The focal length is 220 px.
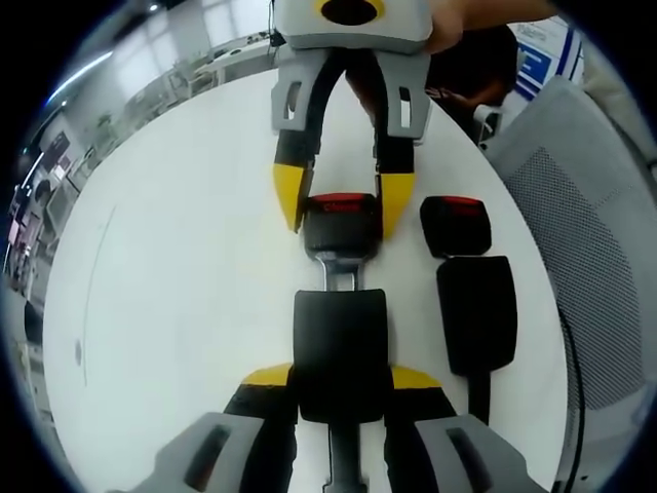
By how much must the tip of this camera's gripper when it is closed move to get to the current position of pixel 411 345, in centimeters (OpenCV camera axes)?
(4.6, -0.2, 1.3)

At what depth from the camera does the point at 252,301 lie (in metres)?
0.142

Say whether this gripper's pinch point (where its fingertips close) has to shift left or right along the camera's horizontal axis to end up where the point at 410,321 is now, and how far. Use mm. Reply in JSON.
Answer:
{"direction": "right", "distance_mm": 46}

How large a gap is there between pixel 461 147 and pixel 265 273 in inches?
10.61

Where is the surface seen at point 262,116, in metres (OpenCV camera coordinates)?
(-0.107, -0.207, 0.252)

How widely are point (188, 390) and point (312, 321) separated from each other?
0.382ft

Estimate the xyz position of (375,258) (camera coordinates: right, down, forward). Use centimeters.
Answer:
(2.8, -0.1, 15.5)

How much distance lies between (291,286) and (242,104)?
0.356 metres

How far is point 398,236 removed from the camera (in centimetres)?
16.2

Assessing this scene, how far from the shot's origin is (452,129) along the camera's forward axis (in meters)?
0.237

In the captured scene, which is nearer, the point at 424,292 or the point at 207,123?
the point at 424,292

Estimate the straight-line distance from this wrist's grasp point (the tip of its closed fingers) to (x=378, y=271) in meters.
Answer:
0.066

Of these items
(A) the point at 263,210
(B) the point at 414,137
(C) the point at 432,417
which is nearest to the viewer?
(C) the point at 432,417

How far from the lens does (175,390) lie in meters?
0.109

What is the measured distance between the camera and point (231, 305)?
0.463 ft

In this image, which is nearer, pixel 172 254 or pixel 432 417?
pixel 432 417

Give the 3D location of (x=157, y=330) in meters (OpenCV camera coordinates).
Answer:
(-0.150, 0.059, 0.129)

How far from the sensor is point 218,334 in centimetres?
13.2

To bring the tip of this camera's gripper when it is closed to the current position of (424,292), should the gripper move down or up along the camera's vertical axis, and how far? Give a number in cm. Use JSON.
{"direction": "up", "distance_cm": 3.5}

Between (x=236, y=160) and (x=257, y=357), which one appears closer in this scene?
(x=257, y=357)

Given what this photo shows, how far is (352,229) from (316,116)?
0.080 meters

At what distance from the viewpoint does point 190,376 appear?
0.381ft

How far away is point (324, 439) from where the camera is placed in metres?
0.106

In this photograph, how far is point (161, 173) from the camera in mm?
216

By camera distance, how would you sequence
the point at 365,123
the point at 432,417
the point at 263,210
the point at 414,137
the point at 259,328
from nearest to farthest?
the point at 432,417 < the point at 414,137 < the point at 259,328 < the point at 263,210 < the point at 365,123

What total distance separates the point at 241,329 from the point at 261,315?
17mm

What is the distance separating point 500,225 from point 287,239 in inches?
7.84
